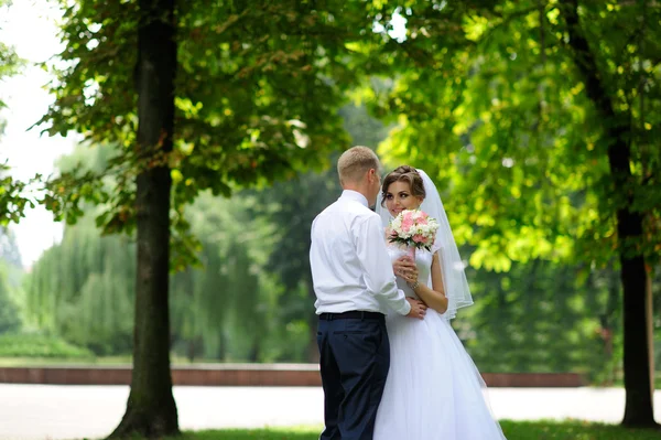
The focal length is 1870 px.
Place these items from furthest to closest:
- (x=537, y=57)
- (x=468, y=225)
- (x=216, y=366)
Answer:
(x=216, y=366) → (x=468, y=225) → (x=537, y=57)

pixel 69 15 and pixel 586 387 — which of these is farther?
pixel 586 387

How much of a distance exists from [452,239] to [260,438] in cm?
1030

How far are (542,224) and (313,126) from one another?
27.9 feet

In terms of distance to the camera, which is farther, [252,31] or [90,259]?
[90,259]

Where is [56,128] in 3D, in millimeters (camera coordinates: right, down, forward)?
(-3168, -1058, 21609)

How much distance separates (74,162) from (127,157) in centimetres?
4083

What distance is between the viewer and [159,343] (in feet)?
73.5

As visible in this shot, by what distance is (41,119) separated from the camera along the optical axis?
21.8 meters

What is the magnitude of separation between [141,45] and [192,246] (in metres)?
5.06

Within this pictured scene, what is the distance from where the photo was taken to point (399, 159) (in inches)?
1334

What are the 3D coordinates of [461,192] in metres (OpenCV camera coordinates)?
(2.30, -0.49, 32.91)

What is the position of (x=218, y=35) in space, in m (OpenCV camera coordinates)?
(-1.32, -2.17, 22.03)

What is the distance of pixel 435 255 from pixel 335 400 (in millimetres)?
1248

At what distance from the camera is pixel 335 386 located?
38.0 feet

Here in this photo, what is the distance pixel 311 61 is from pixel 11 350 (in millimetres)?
55327

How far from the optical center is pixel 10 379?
51.0 metres

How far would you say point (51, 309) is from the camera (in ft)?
207

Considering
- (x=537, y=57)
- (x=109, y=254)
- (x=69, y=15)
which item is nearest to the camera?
(x=69, y=15)

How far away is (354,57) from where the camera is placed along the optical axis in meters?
28.9

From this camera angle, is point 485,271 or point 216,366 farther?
point 485,271

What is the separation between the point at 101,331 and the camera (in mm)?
63375

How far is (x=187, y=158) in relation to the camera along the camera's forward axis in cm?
2359
